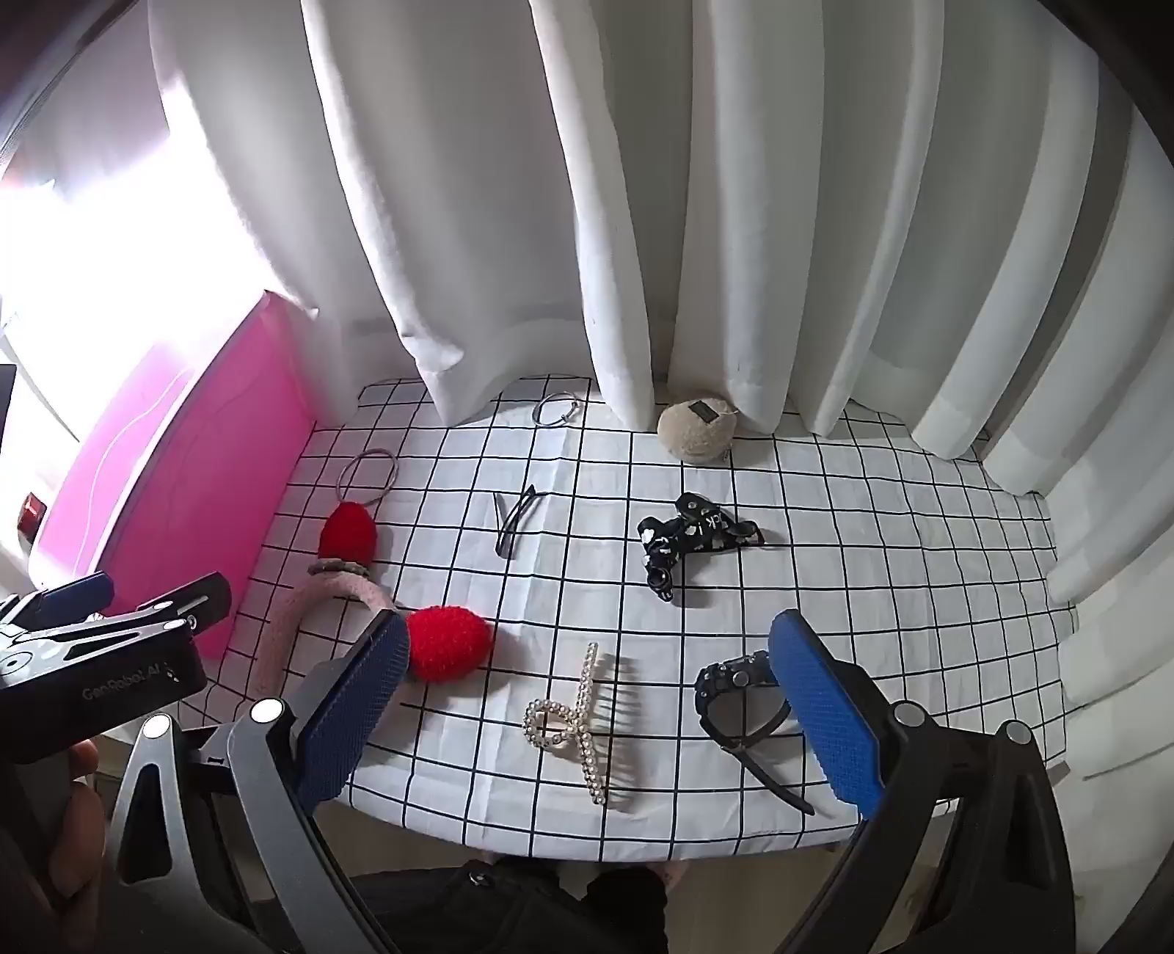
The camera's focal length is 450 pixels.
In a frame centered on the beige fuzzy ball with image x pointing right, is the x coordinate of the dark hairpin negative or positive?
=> negative
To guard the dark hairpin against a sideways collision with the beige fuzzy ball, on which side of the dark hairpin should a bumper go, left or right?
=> right
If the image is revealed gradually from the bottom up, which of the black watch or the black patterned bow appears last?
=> the black patterned bow
